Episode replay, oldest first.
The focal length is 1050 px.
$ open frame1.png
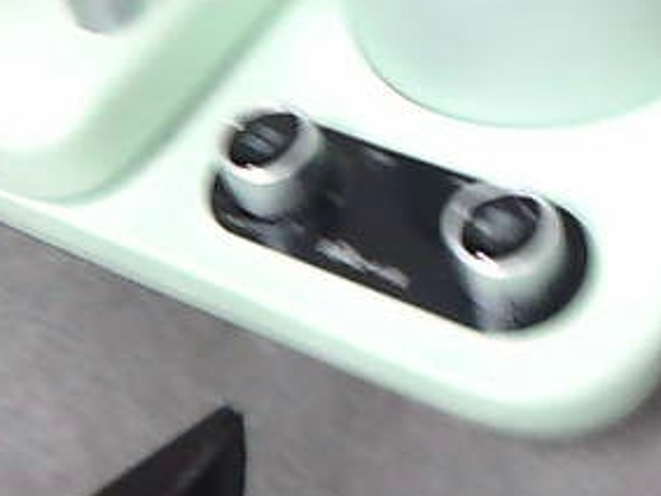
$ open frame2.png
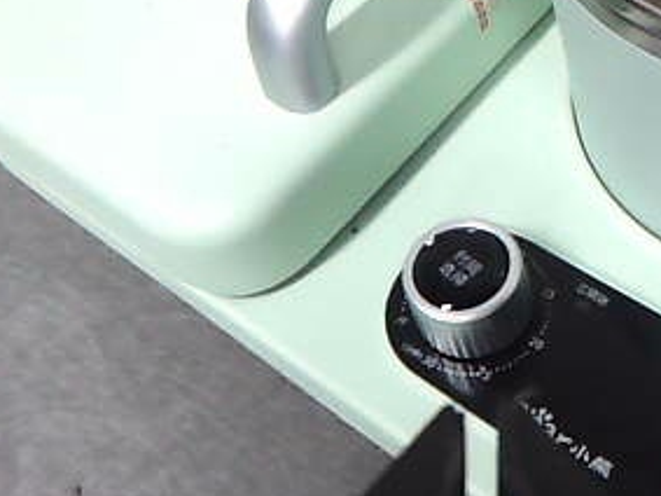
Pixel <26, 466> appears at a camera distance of 37.6 cm.
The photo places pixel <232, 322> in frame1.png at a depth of 35.5 cm.
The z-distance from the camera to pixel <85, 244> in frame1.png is 37.4 cm.
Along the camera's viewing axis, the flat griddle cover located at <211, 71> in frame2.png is 32.8 cm out.
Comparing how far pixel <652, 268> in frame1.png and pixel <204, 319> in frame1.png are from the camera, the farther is pixel <204, 319> in frame1.png.
